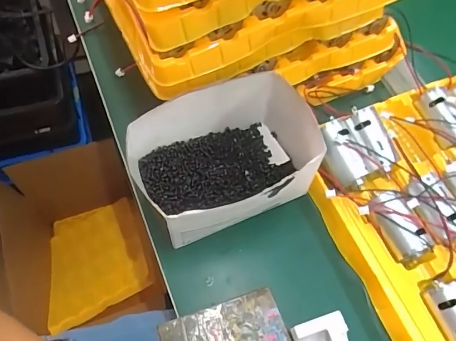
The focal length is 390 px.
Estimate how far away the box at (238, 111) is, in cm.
35.2
